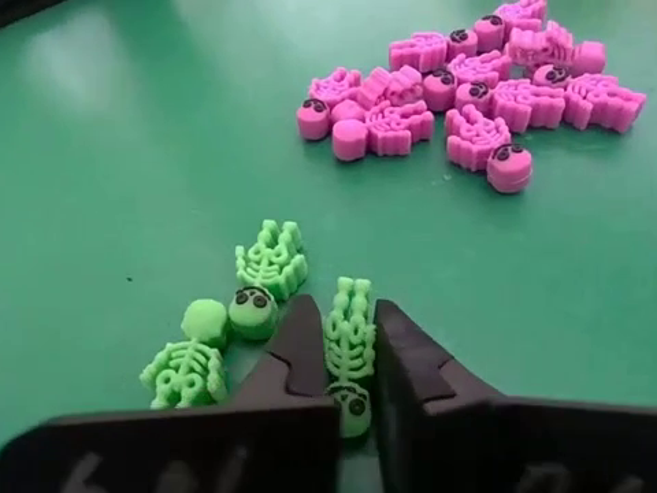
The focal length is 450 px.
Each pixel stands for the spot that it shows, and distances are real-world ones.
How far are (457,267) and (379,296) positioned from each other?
0.024 meters

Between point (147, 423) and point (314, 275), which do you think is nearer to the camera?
point (147, 423)

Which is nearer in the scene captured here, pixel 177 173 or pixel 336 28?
pixel 177 173

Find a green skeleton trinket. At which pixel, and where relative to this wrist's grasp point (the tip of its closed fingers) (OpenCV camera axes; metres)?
[348, 340], offset (0.000, 0.003, -0.009)

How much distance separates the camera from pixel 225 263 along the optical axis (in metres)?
0.137

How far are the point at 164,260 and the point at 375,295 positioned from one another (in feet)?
0.223

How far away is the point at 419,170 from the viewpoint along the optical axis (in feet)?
0.502

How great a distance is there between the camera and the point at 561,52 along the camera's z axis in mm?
167

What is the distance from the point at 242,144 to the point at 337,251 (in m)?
0.065

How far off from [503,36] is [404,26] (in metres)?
0.047

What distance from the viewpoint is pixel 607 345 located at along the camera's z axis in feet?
0.364

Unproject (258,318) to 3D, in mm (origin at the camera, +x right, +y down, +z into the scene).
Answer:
(-18, 18, 113)

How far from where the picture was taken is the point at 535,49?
167 mm

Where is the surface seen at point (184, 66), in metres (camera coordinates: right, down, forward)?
(-0.070, -0.087, 0.211)

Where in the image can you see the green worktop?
(70, 206)

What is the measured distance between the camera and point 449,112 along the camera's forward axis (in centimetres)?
15.3

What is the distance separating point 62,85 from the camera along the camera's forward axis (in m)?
0.213

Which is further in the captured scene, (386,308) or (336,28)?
(336,28)

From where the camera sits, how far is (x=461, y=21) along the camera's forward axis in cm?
20.8
